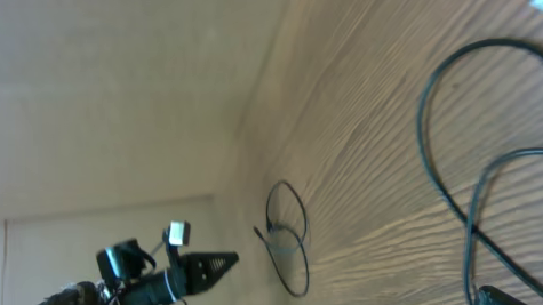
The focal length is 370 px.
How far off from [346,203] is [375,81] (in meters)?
0.173

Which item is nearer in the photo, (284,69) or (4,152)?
(284,69)

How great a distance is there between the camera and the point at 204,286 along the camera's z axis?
636 millimetres

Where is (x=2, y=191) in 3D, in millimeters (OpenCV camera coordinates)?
(-719, 105, 1026)

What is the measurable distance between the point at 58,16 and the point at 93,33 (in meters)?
0.050

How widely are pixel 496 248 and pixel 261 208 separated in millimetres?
640

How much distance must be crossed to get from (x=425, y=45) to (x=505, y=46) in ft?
0.267

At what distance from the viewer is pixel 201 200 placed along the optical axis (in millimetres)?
1391

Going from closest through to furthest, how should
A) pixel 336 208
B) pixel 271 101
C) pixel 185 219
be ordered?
pixel 336 208 → pixel 271 101 → pixel 185 219

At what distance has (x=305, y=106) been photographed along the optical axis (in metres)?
0.584

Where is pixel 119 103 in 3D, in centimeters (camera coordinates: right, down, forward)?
(-30.0, -9.7, 75.8)

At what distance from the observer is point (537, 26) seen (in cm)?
23.2

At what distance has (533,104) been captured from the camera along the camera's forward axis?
240mm

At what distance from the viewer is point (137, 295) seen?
622 millimetres

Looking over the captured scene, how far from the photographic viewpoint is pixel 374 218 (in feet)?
1.424

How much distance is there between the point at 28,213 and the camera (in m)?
1.196

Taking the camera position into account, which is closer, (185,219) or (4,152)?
(4,152)

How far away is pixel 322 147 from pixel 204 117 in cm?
41.1

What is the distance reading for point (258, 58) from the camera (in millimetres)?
710

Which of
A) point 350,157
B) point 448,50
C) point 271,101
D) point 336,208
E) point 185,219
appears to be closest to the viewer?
point 448,50

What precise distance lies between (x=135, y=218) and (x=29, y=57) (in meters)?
0.827

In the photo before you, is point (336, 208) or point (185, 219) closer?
point (336, 208)

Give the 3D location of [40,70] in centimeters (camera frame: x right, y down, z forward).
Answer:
(-37.6, -13.4, 63.1)
